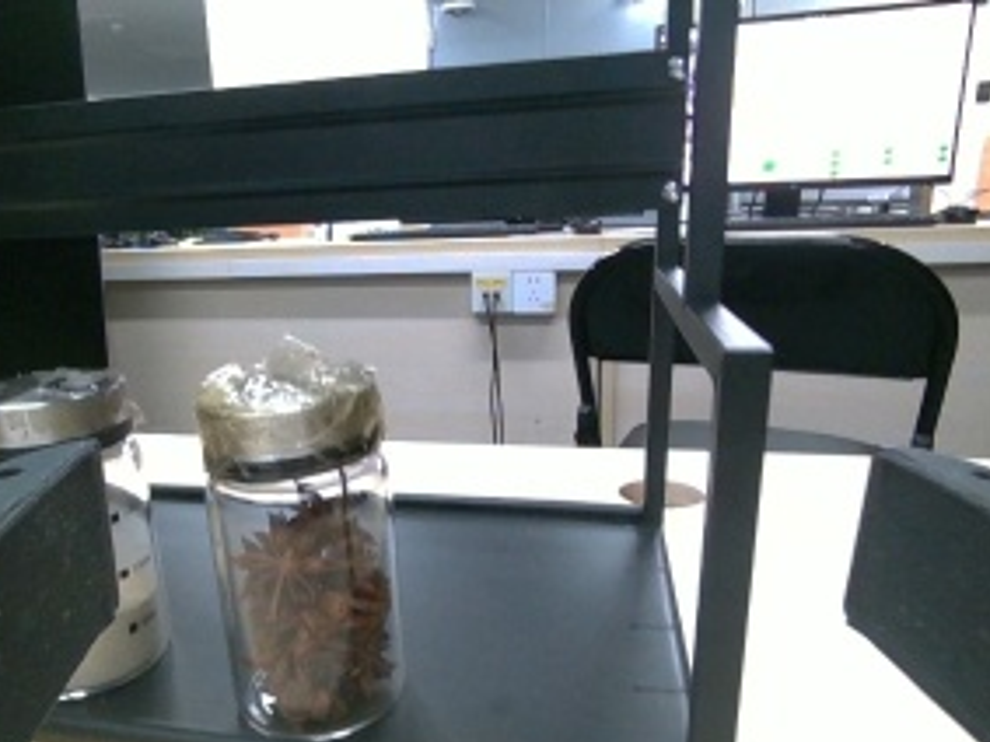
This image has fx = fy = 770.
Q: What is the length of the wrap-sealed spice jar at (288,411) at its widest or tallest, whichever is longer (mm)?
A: 126 mm.
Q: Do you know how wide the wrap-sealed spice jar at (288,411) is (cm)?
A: 5.4 cm.
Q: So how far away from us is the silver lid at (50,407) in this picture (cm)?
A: 25.5 cm.
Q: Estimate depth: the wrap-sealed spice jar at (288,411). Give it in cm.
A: 21.6 cm.
